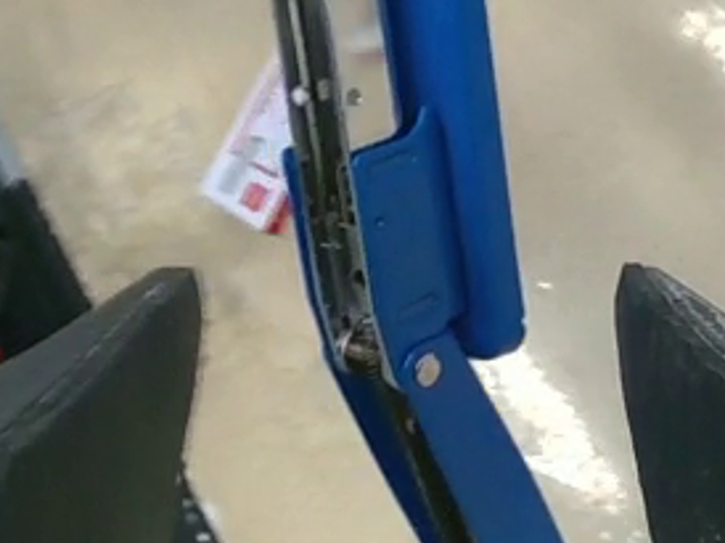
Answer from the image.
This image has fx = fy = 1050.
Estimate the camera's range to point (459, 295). 186mm
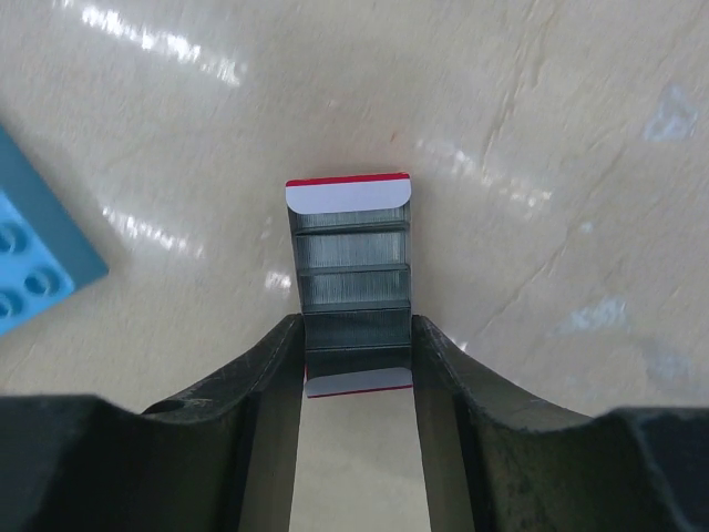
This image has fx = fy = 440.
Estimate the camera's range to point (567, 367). 167mm
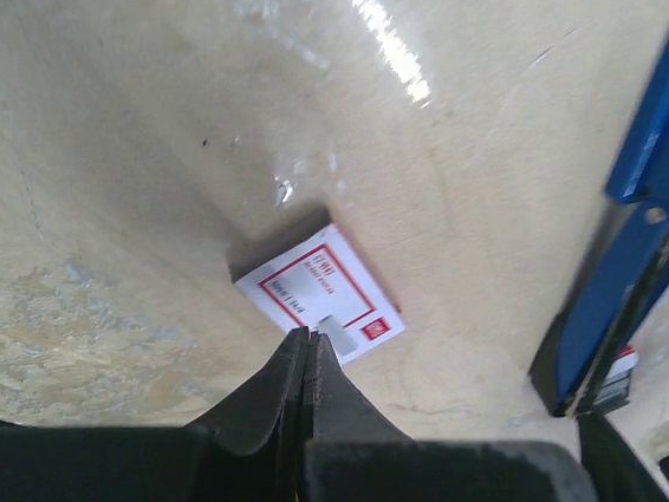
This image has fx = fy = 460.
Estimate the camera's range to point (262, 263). 149mm
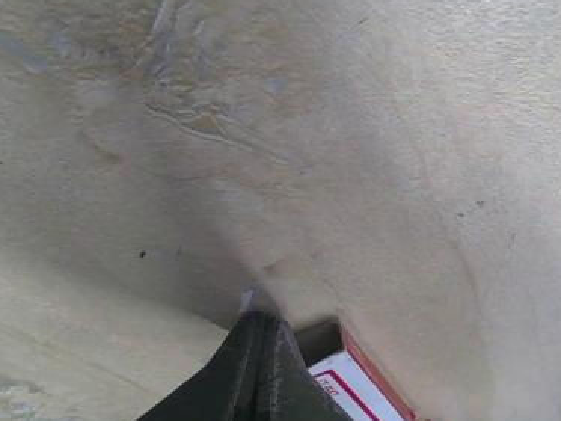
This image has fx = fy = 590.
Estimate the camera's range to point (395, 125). 112mm
